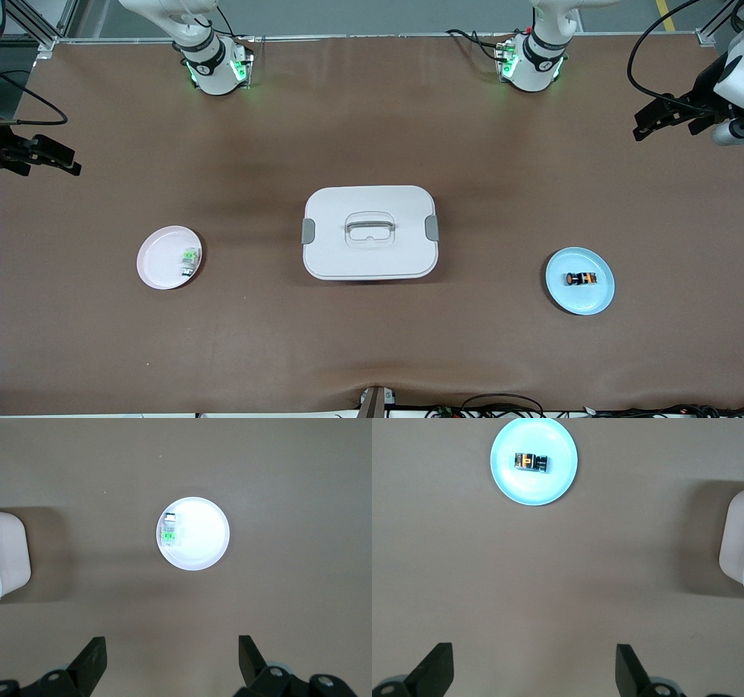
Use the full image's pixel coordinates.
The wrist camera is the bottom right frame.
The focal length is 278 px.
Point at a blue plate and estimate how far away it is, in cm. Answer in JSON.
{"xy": [535, 489], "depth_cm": 60.7}
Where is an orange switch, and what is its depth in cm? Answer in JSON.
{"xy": [531, 462], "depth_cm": 57.3}
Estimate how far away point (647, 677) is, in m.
0.117
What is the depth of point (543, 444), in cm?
59.0
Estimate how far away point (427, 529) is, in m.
0.637
